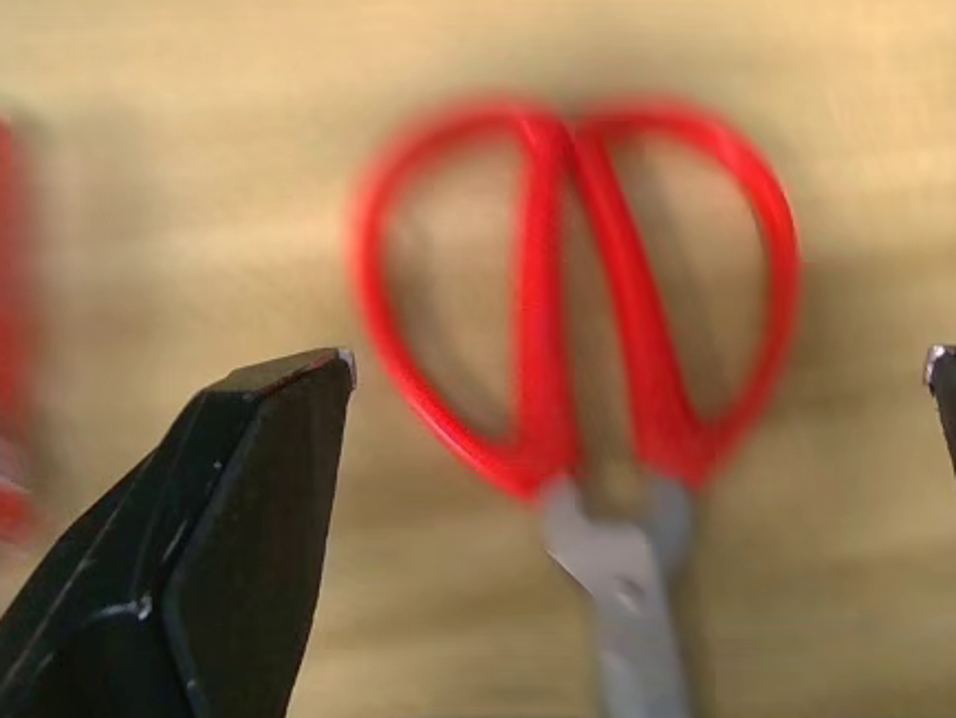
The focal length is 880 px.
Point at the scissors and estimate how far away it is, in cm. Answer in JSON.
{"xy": [626, 562], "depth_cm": 14.0}
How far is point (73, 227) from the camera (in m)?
0.157
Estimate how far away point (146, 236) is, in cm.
15.9
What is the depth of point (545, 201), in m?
0.162
